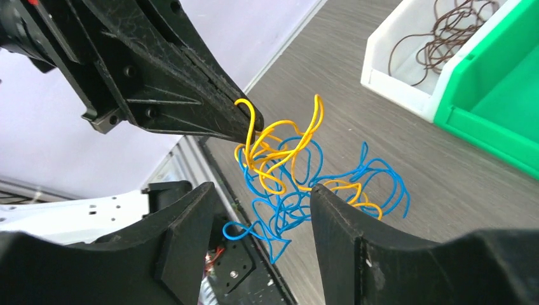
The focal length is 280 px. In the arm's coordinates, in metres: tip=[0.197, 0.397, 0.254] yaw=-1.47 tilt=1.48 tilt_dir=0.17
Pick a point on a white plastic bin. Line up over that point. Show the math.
White plastic bin: pixel (410, 20)
Spot straight below the gripper: (384, 264)
Error right in the image ≈ 0.119 m
Error up in the image ≈ 0.280 m
Image right, in the arm's axes = (cos(yaw), sin(yaw)) = (cos(-1.47), sin(-1.47)) = (0.101, -0.995)
Image up, in the arm's axes = (-sin(yaw), cos(yaw)) = (0.995, 0.101)
Move = error right × image right + error up × image up = 0.119 × (0.101, -0.995) + 0.280 × (0.995, 0.101) = (0.291, -0.090) m
Goal = tip + move = (0.197, 0.397) + (0.291, -0.090) = (0.488, 0.307) m
Distance to move = √(0.291² + (-0.090)²) = 0.305 m
Lined up before moving (within 0.02 m)? 0.305 ≥ 0.02, so no
